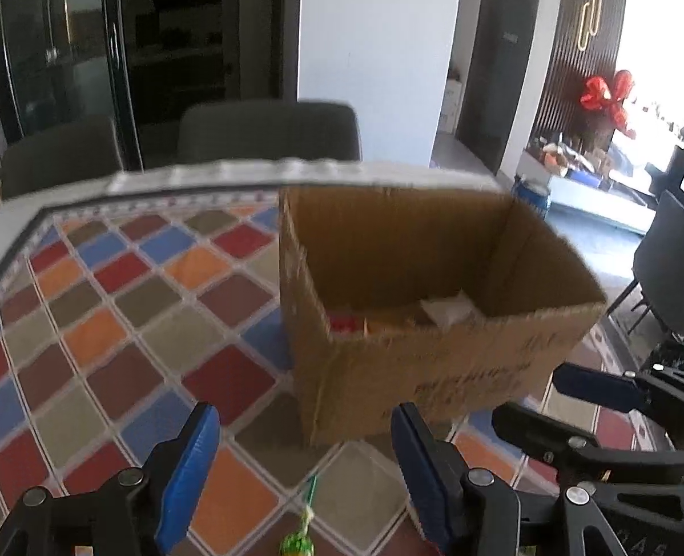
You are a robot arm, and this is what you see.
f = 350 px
### Find the depth of point 413,358.
184 millimeters

### What's the distance from my viewpoint to point 131,529?
45 millimeters

### closer to camera: point 181,174 or point 332,195?
Point 332,195

### Compute the depth of point 242,311 in camera coordinates.
361 millimeters

### Depth check: is point 514,426 in front of point 173,54 from the camera's point of view?
Yep

### Let me check the distance from point 131,529 to point 413,358.
159 millimeters

### Estimate how far point 332,195 lies from point 181,174 in the physical scene.
463 millimeters

### I need the actual distance from point 242,311 to point 173,54, not the on-screen one.
3133 millimeters

